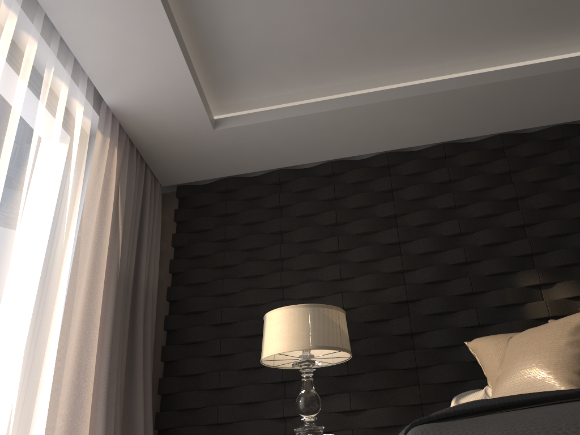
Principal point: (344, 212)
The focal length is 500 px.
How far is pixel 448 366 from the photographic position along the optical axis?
9.33 ft

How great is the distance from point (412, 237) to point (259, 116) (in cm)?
126

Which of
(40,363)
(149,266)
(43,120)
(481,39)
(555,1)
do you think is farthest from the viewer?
(149,266)

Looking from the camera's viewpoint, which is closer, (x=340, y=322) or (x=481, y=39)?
(x=340, y=322)

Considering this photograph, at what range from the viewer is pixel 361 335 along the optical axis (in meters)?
3.03

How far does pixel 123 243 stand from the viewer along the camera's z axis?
2.96 m

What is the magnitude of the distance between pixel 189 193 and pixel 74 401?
1737 mm

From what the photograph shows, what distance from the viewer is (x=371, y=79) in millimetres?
3158

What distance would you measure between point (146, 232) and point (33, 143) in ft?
3.92

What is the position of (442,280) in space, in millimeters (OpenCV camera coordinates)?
(602, 422, 3086)

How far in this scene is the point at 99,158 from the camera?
110 inches

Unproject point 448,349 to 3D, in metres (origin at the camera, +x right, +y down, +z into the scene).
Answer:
(0.61, 0.80, 2.93)

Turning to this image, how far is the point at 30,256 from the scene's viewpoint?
213 centimetres

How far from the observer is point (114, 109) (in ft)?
9.71

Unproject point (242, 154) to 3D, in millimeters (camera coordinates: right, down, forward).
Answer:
(-710, -405, 3469)

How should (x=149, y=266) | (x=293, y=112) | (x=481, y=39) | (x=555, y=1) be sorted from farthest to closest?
(x=149, y=266) > (x=293, y=112) > (x=481, y=39) > (x=555, y=1)

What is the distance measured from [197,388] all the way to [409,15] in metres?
2.53

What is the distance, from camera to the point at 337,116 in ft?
10.4

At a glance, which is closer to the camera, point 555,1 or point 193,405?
point 555,1

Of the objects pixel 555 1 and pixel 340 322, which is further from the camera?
pixel 555 1

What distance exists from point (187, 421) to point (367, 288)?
4.42ft

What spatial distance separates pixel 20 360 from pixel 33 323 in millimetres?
215

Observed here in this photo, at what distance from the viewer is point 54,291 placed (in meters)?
2.28
